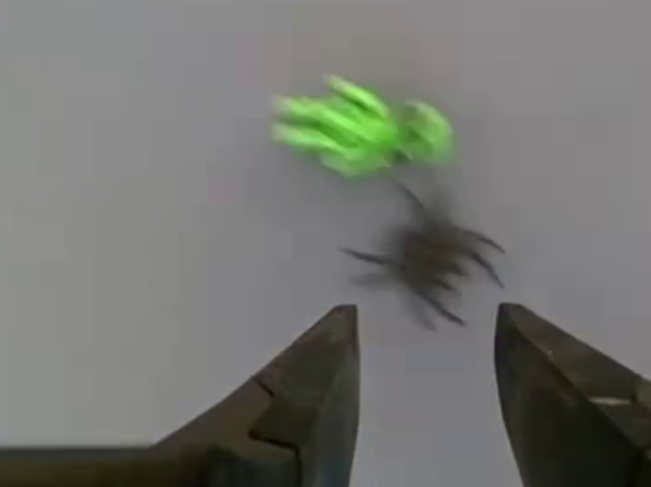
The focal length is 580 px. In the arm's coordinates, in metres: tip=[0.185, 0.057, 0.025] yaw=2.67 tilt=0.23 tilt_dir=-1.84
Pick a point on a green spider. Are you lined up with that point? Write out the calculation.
Green spider: at (361, 128)
Where the gripper would land: (424, 292)
Offset right in the image ≈ -0.015 m
Offset up in the image ≈ 0.040 m
Image right, in the arm's axes = (cos(yaw), sin(yaw)) = (cos(2.67), sin(2.67)) = (-0.891, 0.454)
Image up, in the arm's axes = (-sin(yaw), cos(yaw)) = (-0.454, -0.891)
Move = offset right × image right + offset up × image up = -0.015 × (-0.891, 0.454) + 0.040 × (-0.454, -0.891) = (-0.005, -0.042) m
Goal = tip + move = (0.185, 0.057) + (-0.005, -0.042) = (0.180, 0.015) m
Length of the move = √((-0.005)² + (-0.042)²) = 0.042 m
Lined up (within 0.02 m)? 0.042 ≥ 0.02, so no
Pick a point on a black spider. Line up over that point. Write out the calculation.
Black spider: at (429, 256)
Where the gripper would land: (424, 292)
Offset right in the image ≈ 0.001 m
Offset up in the image ≈ 0.009 m
Image right, in the arm's axes = (cos(yaw), sin(yaw)) = (cos(2.67), sin(2.67)) = (-0.891, 0.454)
Image up, in the arm's axes = (-sin(yaw), cos(yaw)) = (-0.454, -0.891)
Move = offset right × image right + offset up × image up = 0.001 × (-0.891, 0.454) + 0.009 × (-0.454, -0.891) = (-0.005, -0.008) m
Goal = tip + move = (0.185, 0.057) + (-0.005, -0.008) = (0.180, 0.049) m
Length of the move = √((-0.005)² + (-0.008)²) = 0.009 m
Lined up to begin with (within 0.02 m)? 0.009 < 0.02, so yes
